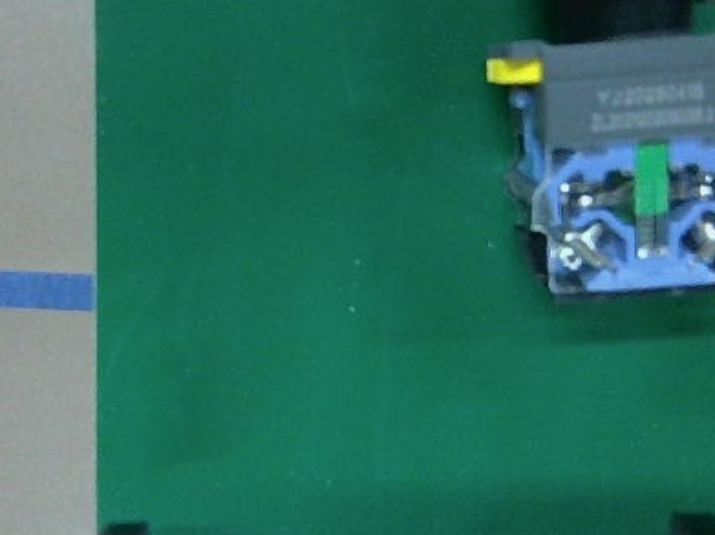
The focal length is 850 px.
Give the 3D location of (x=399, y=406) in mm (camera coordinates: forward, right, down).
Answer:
(163, 8, 26)

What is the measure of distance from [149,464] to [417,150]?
0.256ft

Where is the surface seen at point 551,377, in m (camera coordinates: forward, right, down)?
(0.163, 0.037, 0.021)

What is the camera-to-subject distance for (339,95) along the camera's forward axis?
15.1cm

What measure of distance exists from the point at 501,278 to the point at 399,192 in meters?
0.025

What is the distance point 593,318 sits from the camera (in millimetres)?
161

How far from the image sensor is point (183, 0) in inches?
5.78

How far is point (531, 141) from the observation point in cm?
14.6

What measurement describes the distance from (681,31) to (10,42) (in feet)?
0.524

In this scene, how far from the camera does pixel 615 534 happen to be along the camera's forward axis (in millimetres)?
170

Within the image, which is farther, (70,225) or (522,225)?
(70,225)

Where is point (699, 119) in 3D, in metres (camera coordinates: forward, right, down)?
(0.137, 0.055, -0.024)

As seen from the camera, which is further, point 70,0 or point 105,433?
point 70,0

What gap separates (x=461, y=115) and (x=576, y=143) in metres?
0.024

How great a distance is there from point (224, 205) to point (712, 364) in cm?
9.7

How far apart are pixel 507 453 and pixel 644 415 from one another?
0.089 ft

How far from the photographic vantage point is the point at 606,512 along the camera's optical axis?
0.554 ft

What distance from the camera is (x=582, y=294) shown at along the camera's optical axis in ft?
0.487

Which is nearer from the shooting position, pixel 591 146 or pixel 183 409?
pixel 591 146

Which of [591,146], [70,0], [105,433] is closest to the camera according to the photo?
[591,146]

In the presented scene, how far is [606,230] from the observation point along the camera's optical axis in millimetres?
144

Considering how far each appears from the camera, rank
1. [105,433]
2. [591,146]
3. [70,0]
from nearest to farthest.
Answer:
[591,146], [105,433], [70,0]

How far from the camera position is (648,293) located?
147 millimetres
